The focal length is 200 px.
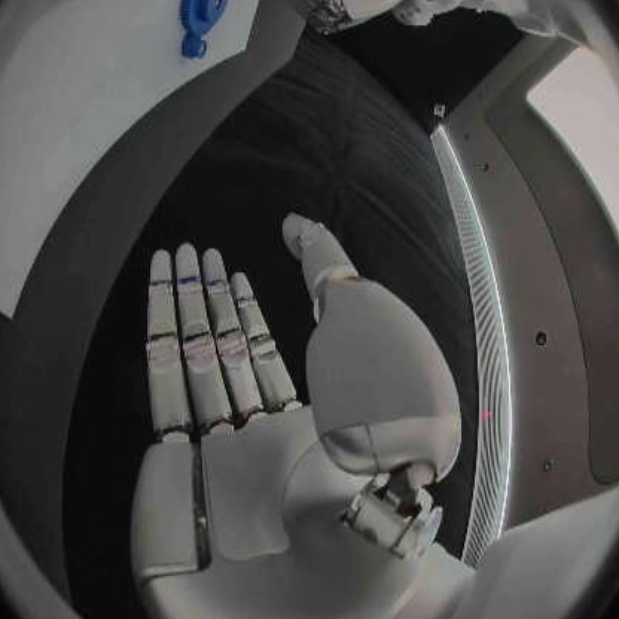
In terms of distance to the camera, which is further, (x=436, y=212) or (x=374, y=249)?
(x=436, y=212)

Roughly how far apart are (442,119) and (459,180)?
111.8 cm

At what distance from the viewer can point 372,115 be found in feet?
4.680

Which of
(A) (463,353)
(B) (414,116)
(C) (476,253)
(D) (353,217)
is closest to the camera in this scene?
(D) (353,217)

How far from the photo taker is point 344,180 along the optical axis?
95.9 centimetres

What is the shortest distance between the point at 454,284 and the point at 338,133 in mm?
1264

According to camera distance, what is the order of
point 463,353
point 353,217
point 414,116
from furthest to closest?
point 414,116 → point 463,353 → point 353,217

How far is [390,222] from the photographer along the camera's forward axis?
1076 millimetres

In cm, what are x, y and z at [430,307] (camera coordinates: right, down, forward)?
(73.5, -0.2, 108.8)

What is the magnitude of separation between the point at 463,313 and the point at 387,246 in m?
0.937

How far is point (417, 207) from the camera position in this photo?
1.333 m

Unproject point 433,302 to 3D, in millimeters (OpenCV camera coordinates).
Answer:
(779, -24, 1119)

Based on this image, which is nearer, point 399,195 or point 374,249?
point 374,249

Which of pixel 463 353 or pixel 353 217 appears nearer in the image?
pixel 353 217

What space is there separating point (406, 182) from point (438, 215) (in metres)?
0.466

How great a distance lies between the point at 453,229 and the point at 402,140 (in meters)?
0.898

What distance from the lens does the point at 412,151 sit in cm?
169.4

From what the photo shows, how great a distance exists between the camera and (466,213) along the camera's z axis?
175.7 centimetres

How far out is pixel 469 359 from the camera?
4.078 feet

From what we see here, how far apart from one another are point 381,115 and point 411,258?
136.7cm

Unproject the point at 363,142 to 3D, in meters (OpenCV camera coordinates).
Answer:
(0.394, -0.939, 1.185)

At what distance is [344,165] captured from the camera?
99.5 cm

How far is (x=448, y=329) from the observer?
1154 millimetres
